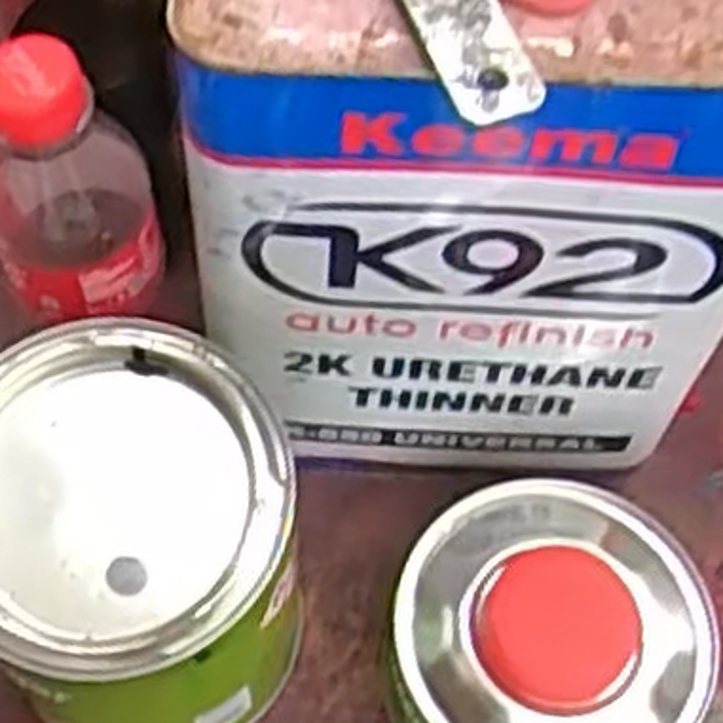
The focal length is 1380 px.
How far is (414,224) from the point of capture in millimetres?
373

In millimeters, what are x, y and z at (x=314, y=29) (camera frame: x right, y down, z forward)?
(-11, -77, 320)

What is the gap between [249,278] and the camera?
1.325ft

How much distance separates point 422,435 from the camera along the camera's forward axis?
0.499m

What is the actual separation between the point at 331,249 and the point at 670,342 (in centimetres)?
11.6

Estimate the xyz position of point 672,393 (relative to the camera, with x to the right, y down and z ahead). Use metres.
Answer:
(0.102, 0.010, 0.471)

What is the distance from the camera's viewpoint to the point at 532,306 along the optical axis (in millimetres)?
410

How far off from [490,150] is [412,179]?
22 millimetres

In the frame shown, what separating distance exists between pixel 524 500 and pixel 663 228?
13.8 cm

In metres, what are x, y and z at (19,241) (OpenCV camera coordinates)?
(-0.110, -0.039, 0.435)

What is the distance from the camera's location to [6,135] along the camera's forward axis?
389 millimetres

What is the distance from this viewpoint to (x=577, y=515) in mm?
481

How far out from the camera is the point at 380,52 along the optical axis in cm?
31.9

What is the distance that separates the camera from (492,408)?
0.476 meters

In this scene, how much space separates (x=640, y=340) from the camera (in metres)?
0.429
